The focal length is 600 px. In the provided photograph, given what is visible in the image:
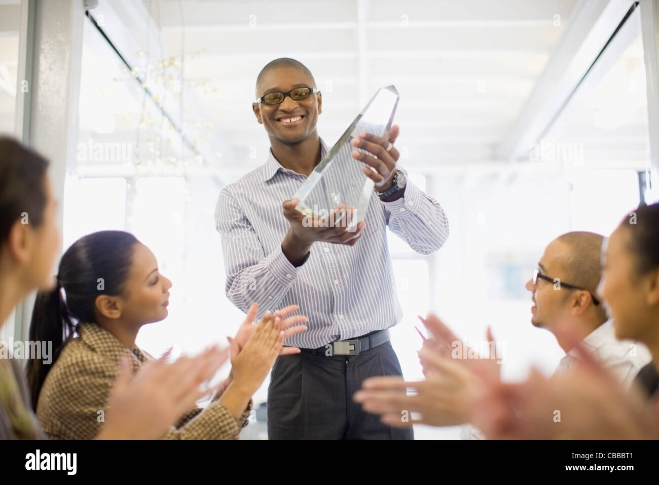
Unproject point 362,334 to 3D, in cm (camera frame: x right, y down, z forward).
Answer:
(9, 25, 159)

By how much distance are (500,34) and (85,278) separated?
3.52 metres

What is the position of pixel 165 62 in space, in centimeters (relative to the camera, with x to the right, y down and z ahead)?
(-104, -113, 375)

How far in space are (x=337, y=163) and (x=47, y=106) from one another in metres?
1.57

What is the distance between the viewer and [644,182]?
23.7 feet

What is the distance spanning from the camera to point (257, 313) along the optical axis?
1.58m

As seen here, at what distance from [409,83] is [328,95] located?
0.68 meters

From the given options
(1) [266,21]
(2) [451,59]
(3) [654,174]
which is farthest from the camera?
(2) [451,59]

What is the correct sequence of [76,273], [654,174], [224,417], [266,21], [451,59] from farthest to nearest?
[451,59] → [266,21] → [654,174] → [76,273] → [224,417]

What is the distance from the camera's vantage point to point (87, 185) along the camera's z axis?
588 centimetres

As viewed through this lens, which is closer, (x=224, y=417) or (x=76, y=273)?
(x=224, y=417)

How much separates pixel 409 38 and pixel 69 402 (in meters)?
3.57

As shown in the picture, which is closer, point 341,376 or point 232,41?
point 341,376

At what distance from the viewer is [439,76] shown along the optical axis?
15.2 feet

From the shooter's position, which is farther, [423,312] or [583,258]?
[423,312]

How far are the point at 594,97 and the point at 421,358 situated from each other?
5063mm

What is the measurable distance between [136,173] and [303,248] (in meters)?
2.72

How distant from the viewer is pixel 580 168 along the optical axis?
6758mm

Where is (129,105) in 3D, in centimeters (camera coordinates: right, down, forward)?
(-174, -119, 517)

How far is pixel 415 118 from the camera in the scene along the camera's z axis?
18.9 ft

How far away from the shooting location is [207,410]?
1098mm

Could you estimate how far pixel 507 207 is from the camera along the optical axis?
7223mm

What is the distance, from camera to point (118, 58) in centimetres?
337
